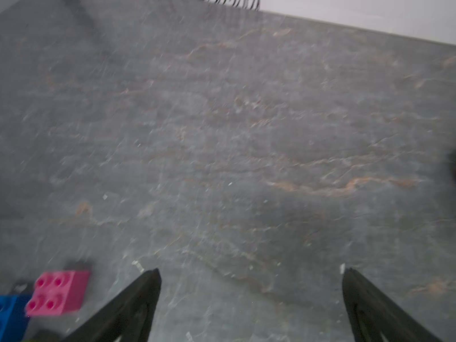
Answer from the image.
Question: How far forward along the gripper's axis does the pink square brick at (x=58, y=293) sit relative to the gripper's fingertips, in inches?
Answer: Still 1.7in.

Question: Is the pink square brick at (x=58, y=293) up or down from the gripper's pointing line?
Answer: Shift down.

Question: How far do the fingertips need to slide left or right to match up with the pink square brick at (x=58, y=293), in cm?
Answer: Looks like 17.4cm left.

